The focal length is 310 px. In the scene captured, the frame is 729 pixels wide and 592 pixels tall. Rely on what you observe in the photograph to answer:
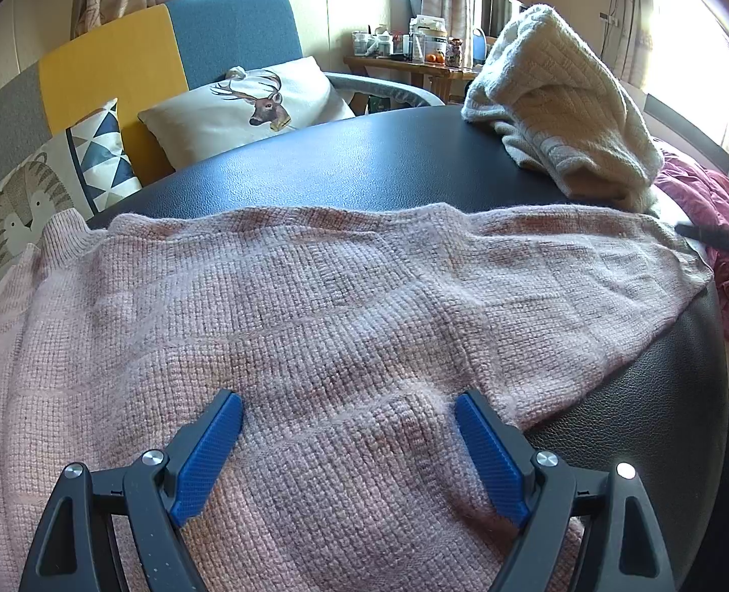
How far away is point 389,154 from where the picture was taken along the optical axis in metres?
0.296

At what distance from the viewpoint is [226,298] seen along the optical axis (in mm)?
141

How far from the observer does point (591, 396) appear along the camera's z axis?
125 millimetres

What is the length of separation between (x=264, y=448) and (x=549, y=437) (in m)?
0.121

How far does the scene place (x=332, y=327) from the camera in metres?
0.133

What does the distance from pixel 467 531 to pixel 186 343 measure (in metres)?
0.137

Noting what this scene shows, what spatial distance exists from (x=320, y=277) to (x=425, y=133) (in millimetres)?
301

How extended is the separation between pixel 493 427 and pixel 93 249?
0.267 metres

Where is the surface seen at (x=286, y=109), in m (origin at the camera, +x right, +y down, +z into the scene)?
(-0.179, -0.454, 0.645)

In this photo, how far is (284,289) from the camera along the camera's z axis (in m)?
0.147

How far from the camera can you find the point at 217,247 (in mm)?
167

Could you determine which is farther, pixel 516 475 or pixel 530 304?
pixel 530 304

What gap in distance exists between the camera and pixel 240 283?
5.81 inches

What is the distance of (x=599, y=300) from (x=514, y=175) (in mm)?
186

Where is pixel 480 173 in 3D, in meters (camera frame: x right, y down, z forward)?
(0.118, -0.124, 0.284)

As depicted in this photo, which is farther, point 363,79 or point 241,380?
point 363,79

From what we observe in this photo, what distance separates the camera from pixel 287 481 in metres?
0.090

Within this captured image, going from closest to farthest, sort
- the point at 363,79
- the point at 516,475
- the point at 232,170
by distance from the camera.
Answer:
the point at 516,475 → the point at 232,170 → the point at 363,79

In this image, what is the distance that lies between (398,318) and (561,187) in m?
0.282

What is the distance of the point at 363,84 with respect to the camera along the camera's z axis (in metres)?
0.710

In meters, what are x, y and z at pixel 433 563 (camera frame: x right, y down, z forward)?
(0.025, 0.089, 0.074)

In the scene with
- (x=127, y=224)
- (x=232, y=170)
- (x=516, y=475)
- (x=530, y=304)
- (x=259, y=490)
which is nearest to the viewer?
(x=516, y=475)
